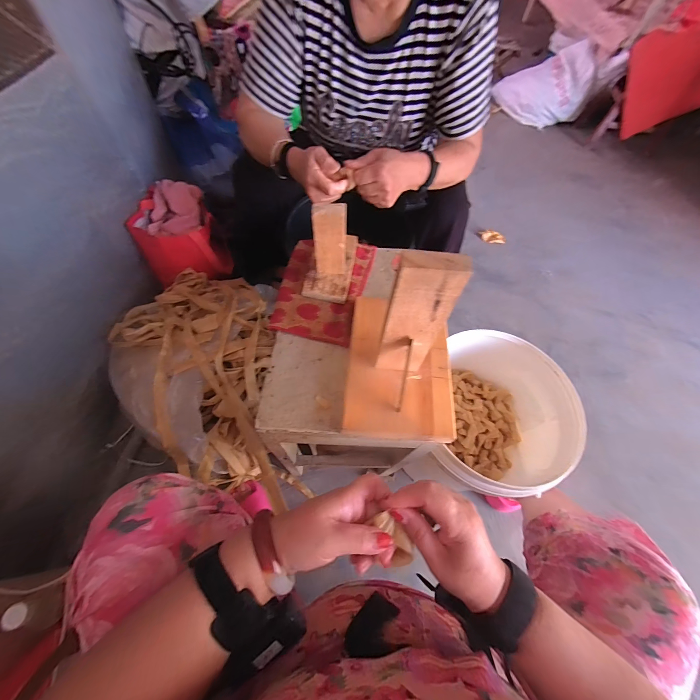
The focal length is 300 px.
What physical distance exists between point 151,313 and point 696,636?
3.407 ft

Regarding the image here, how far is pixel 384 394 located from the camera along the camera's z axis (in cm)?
38.3

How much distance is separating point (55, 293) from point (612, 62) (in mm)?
2330

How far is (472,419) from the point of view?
646 mm

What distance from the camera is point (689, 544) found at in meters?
0.73

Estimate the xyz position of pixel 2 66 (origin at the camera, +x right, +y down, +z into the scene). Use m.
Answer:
(-0.540, -0.440, 0.464)

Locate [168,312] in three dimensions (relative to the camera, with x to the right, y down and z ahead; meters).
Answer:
(-0.409, -0.084, 0.673)

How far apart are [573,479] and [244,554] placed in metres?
0.91

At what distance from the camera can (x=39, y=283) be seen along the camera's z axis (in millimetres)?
550

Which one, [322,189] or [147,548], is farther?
[322,189]

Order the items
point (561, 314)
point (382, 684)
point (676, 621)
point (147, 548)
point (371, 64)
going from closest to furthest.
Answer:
point (382, 684), point (147, 548), point (676, 621), point (371, 64), point (561, 314)

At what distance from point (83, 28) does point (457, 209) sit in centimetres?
83.2

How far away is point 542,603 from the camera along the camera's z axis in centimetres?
26.0

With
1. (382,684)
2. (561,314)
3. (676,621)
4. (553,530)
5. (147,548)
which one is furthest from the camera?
(561,314)

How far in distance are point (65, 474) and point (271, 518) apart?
0.68m

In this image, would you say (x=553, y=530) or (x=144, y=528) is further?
(x=553, y=530)

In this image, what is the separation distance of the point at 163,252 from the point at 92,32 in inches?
17.06

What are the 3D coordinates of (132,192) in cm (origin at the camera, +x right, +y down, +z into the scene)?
(-54.2, -39.2, 74.4)

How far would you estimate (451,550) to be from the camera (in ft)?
0.85

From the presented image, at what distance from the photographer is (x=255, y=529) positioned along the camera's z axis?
27.5cm

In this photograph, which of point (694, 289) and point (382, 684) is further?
point (694, 289)

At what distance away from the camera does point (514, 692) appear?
0.740 ft

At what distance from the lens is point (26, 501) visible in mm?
581
